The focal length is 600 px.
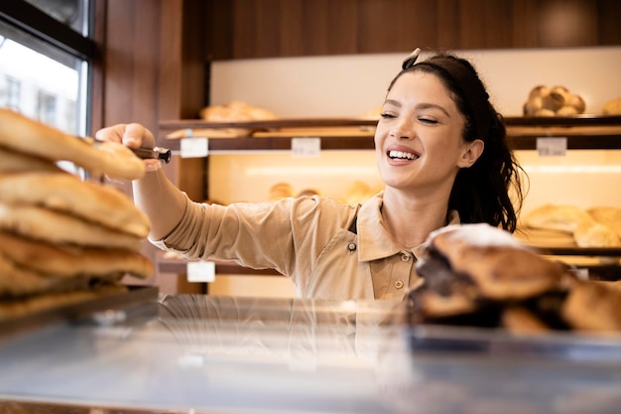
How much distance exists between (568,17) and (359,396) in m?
3.40

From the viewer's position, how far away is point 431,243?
0.73 metres

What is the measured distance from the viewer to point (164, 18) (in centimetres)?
338

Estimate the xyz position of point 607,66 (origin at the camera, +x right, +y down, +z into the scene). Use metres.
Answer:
(1.65, -0.78, 3.32)

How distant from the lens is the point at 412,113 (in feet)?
5.76

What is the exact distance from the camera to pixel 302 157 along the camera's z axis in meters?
3.48

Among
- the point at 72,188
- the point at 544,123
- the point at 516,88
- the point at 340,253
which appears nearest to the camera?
the point at 72,188

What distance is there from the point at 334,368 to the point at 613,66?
334 centimetres

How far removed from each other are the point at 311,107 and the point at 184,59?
791 mm

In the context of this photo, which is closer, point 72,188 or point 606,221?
point 72,188

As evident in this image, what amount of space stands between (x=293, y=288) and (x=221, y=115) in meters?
1.06

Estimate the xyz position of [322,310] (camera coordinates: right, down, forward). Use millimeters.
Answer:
(17, 139, 805)

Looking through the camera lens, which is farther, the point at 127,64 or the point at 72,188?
the point at 127,64

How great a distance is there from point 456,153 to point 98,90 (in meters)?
2.37

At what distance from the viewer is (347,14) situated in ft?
11.6

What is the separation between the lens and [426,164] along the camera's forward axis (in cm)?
171

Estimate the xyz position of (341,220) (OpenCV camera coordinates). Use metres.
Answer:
(0.10, 0.04, 1.89)

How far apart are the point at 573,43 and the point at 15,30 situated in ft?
9.60

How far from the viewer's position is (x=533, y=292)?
0.55 m

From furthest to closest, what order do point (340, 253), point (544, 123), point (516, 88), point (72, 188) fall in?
point (516, 88), point (544, 123), point (340, 253), point (72, 188)

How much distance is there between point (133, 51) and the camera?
344 centimetres

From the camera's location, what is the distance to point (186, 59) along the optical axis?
11.3 ft

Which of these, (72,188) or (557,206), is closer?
(72,188)
